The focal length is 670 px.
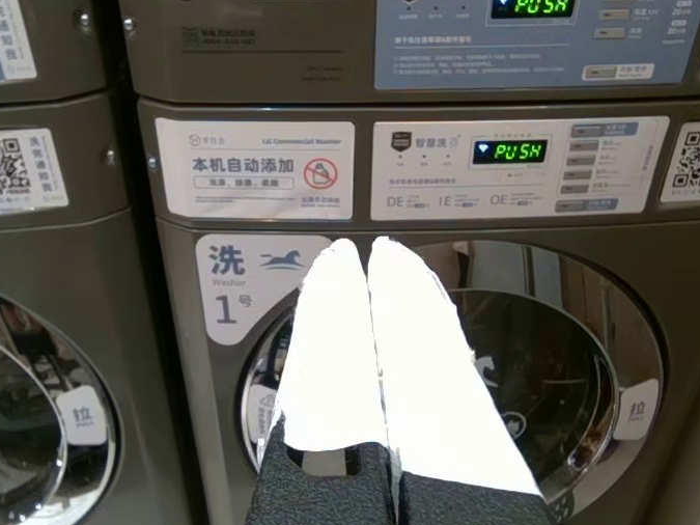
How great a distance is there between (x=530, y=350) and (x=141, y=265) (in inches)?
17.90

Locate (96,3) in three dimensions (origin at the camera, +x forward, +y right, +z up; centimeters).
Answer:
(59.7, -22.6, 23.0)

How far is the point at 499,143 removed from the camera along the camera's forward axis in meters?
0.63

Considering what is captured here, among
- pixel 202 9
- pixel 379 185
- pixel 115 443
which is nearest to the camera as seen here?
pixel 202 9

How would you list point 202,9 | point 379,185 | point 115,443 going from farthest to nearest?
point 115,443 > point 379,185 > point 202,9

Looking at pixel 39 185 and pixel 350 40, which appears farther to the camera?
pixel 39 185

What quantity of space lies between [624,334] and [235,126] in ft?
1.62

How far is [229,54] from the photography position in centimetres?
57.7

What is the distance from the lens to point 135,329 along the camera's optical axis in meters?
0.78

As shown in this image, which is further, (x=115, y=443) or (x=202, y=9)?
(x=115, y=443)

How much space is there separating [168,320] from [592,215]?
1.629 feet

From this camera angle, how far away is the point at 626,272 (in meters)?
0.73

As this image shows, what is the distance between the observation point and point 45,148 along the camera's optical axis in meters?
0.63

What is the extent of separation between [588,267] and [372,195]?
0.810 ft

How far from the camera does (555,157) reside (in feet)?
2.11

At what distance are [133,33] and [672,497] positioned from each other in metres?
0.97

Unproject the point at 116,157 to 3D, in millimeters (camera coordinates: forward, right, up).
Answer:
(672, -236, 106)

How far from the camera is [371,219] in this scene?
669mm

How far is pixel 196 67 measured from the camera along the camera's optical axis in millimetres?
583

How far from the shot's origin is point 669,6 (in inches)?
22.65

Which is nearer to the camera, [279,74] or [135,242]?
[279,74]

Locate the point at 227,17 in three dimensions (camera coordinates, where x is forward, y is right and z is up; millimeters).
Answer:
(559, -102, 202)

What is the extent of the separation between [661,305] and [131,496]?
727 mm
